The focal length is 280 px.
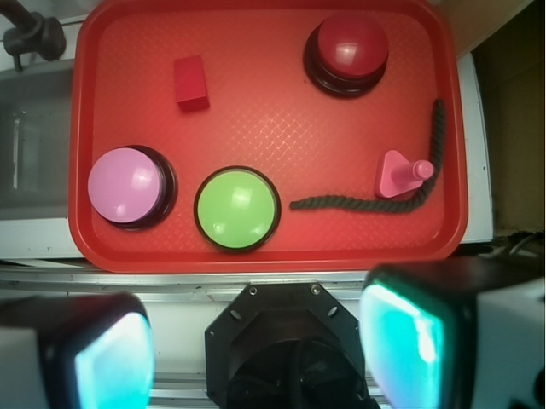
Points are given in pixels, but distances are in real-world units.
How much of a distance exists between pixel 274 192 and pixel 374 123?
13.5cm

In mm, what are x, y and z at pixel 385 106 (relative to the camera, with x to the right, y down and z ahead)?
(135, -110, 295)

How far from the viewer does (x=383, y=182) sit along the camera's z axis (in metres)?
0.28

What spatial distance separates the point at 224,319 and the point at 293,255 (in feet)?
0.29

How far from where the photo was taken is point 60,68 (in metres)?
0.29

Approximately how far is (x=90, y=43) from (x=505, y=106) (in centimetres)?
45.5

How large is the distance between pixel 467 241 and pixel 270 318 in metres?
0.23

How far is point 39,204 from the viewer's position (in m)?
0.28

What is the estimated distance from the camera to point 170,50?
0.29 metres

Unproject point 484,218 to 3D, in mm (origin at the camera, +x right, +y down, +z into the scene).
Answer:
(249, 11, 295)

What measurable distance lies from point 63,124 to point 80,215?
10.1 centimetres

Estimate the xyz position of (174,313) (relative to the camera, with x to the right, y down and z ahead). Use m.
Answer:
(-0.085, 0.105, 0.277)

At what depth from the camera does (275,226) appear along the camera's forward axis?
0.27 m

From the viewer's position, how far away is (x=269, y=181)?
26.8 cm

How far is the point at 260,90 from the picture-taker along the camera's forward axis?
290 mm

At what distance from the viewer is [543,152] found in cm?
24.7

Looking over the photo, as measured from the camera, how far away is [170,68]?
28.9cm

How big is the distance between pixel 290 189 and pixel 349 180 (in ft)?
0.20
